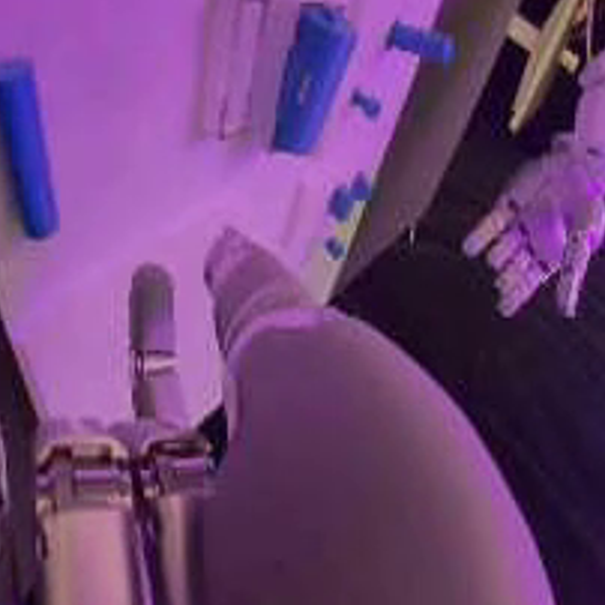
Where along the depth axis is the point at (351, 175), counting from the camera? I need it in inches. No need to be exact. 15 inches, roughly.
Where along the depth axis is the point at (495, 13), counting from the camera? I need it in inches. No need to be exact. 20 inches, roughly.
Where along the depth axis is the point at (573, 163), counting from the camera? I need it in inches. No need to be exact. 16 inches, roughly.
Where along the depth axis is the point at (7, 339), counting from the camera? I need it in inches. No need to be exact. 6 inches, roughly.
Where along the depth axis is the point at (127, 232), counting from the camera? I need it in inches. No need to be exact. 7 inches, roughly.
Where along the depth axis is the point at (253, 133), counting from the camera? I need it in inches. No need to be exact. 8 inches, roughly.
